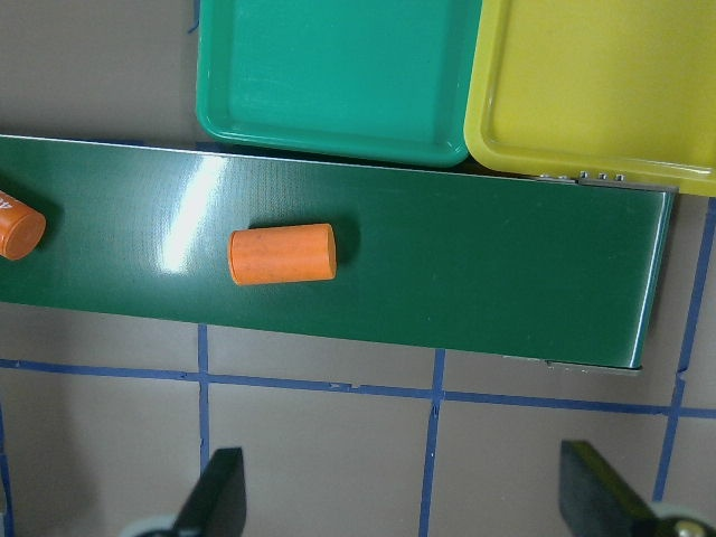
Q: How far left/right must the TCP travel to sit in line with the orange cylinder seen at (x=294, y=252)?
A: The horizontal offset in the image from the tool tip to the orange cylinder seen at (x=294, y=252) is 0.065 metres left.
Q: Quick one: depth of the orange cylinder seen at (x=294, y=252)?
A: The range from the camera to the orange cylinder seen at (x=294, y=252) is 0.412 metres.
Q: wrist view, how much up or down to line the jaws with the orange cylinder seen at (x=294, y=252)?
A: In end-effector coordinates, the vertical delta from the gripper's pointing axis to the orange cylinder seen at (x=294, y=252) is 0.042 metres up.
